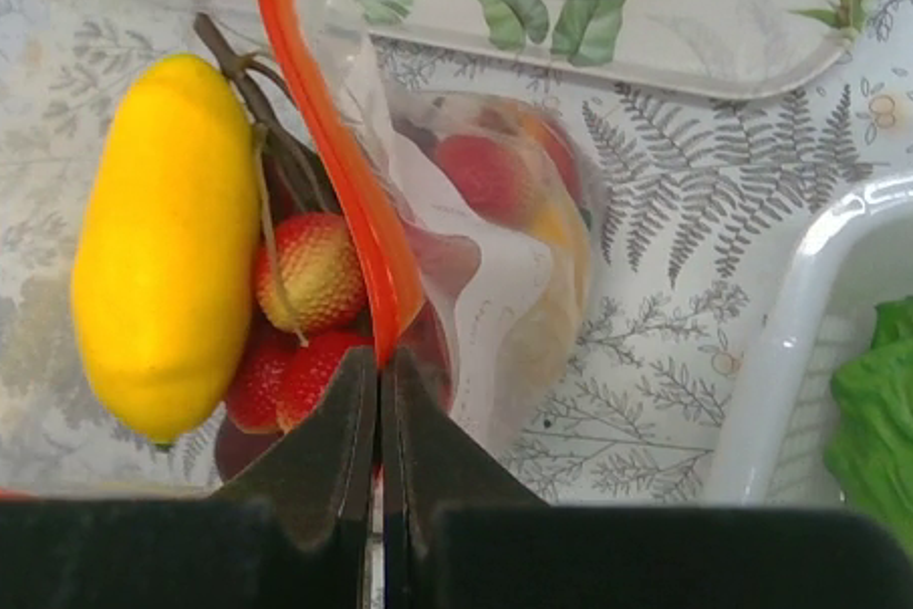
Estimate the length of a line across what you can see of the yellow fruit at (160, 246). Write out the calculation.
True span ≈ 5.3 cm
Edges: (79, 240), (253, 255)
Span in pixels = √((253 - 79)² + (255 - 240)²) = 175 px
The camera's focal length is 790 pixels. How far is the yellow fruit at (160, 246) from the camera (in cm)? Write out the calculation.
Depth = focal length × true span / span in pixels = 790 × 5.3 / 175 = 23.9 cm
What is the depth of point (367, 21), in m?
0.422
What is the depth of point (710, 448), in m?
0.348
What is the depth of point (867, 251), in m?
0.245
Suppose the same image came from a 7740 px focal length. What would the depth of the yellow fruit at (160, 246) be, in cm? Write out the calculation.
Depth = focal length × true span / span in pixels = 7740 × 5.3 / 175 = 234.4 cm
